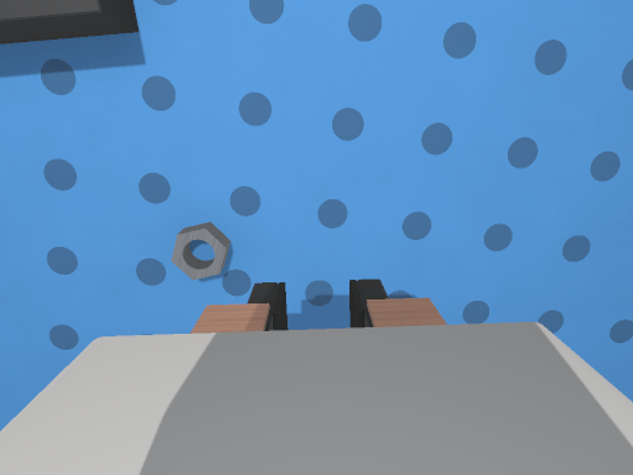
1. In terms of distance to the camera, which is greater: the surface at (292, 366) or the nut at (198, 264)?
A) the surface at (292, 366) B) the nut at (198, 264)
B)
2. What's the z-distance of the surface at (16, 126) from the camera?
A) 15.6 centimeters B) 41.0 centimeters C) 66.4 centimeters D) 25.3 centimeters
D)
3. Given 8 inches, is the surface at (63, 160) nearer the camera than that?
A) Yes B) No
B)
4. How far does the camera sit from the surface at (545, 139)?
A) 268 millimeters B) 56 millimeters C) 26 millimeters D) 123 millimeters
A)
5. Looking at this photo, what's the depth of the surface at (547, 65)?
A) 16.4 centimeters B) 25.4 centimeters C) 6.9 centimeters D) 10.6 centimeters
B)
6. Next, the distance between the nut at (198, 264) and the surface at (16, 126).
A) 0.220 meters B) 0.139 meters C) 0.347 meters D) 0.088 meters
B)
